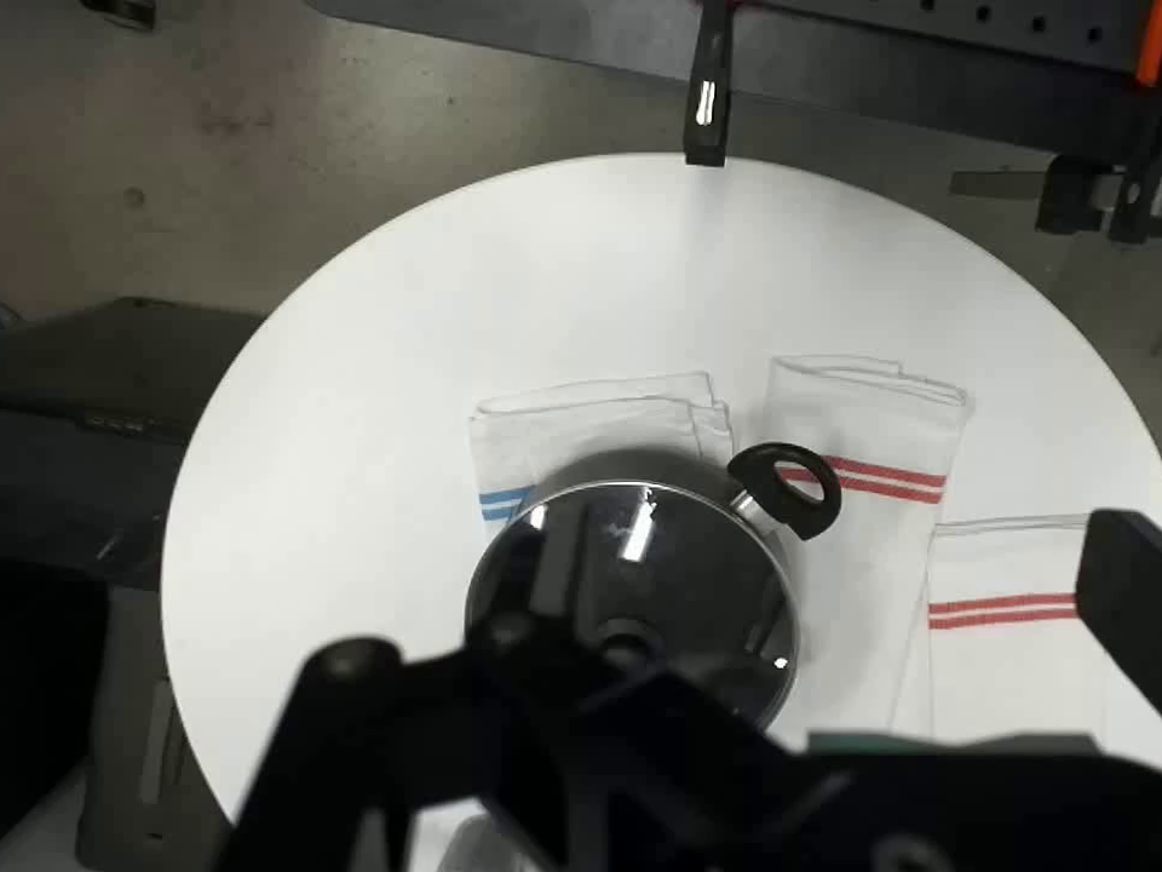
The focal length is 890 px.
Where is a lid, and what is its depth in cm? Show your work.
Location: (678, 581)
Edge pixels: (498, 536), (796, 628)
Size in the image = √((796 - 498)² + (628 - 536)²) = 312 px
Physical size ≈ 24.1 cm
Depth = focal length × physical size / size in the image = 890 × 24.1 / 312 = 68.7 cm
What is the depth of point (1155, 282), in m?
1.539
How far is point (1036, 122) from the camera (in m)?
0.471
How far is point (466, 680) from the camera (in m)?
0.111
